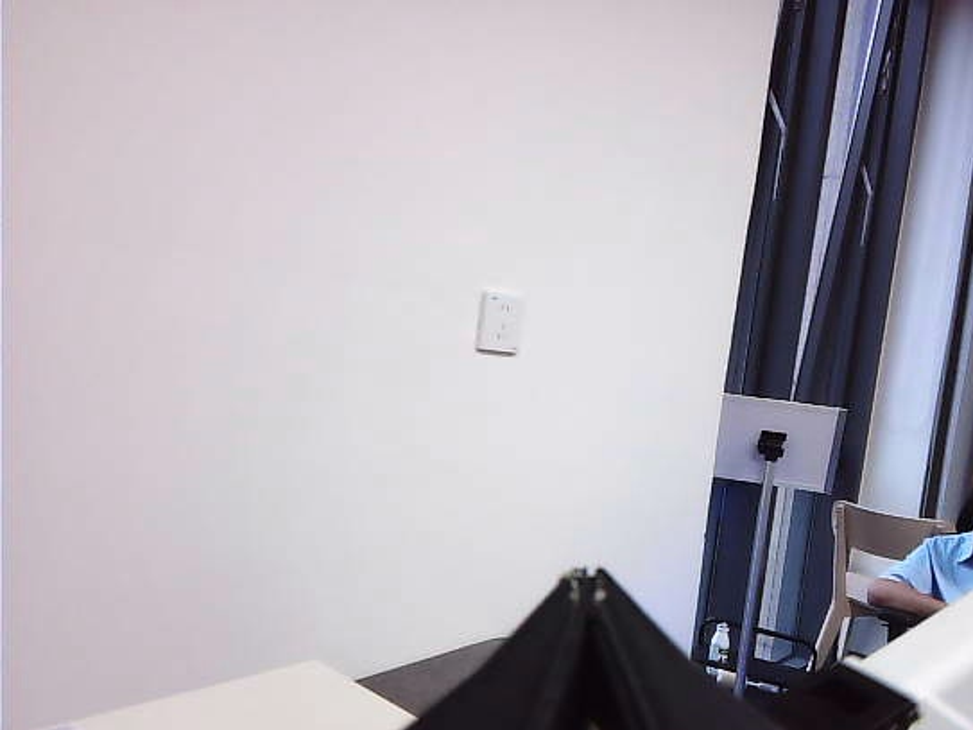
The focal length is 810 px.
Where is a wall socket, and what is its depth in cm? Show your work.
Position in the image: (499, 314)
Opposite edges: (497, 352), (501, 291)
Size in the image = sqrt((501 - 497)**2 + (352 - 291)**2) = 61 px
Physical size ~ 9.2 cm
Depth = focal length * physical size / size in the image = 810 * 9.2 / 61 = 122.2 cm
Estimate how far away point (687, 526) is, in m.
1.87
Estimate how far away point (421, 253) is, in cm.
109.6
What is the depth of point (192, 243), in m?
0.85
